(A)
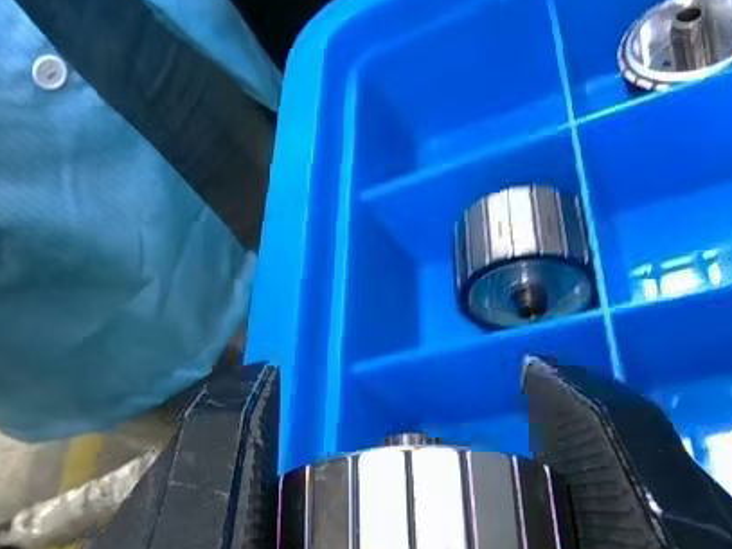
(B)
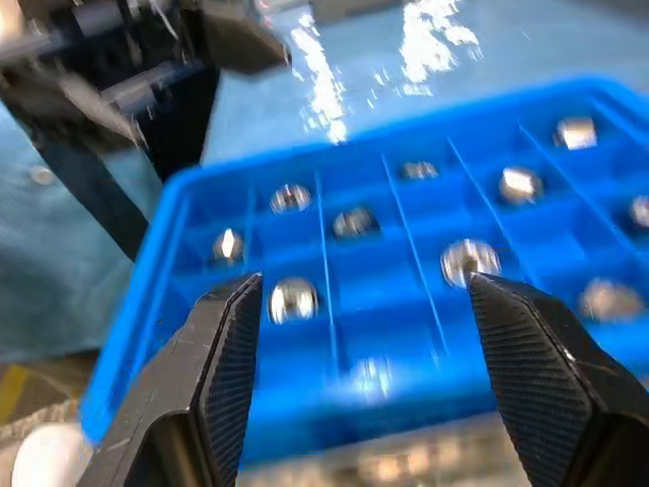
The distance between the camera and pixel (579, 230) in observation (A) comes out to 16.1 cm.
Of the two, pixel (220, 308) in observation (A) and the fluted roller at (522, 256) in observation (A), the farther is pixel (220, 308) in observation (A).
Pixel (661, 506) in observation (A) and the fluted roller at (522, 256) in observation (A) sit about 9.6 cm from each other.
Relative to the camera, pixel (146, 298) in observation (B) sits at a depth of 25.0 cm.
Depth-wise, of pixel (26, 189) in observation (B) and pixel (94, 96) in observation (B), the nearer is pixel (94, 96) in observation (B).
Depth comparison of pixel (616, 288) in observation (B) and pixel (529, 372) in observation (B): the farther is pixel (616, 288) in observation (B).
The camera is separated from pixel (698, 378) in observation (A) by 15.3 cm.
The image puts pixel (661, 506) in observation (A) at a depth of 6.5 cm.
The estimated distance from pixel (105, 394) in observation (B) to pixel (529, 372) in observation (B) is 19.5 cm.
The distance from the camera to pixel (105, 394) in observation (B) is 19.5 cm.
